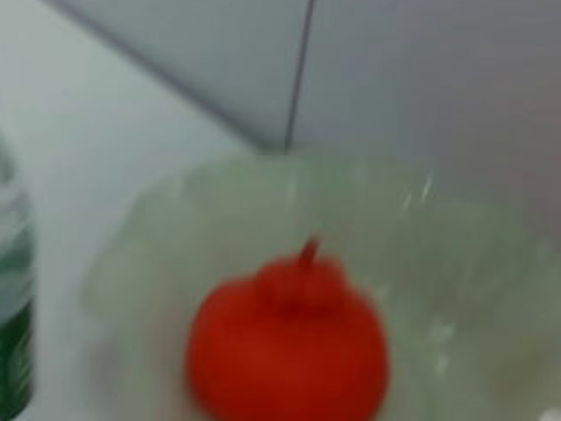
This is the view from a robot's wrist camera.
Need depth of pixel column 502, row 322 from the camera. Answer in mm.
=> Roughly 488 mm.
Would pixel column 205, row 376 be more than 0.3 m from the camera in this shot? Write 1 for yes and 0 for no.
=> 1
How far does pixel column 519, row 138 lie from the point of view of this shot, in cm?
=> Looks like 49.5 cm.
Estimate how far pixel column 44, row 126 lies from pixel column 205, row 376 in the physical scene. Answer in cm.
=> Roughly 24.7 cm in a straight line.
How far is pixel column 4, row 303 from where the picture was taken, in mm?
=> About 363 mm from the camera.
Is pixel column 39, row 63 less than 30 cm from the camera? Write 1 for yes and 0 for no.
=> 0
